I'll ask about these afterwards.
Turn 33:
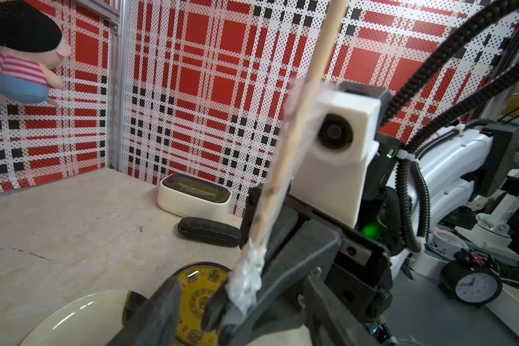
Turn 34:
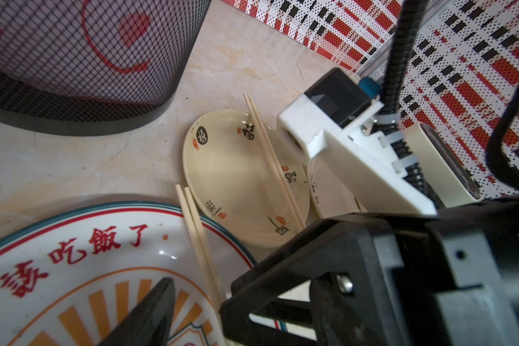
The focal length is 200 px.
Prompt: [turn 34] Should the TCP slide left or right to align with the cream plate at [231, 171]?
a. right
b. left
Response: b

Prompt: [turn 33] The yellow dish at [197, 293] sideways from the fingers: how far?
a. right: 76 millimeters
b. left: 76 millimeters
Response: b

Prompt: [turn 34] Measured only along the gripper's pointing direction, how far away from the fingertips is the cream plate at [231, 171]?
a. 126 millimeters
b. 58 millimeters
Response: a

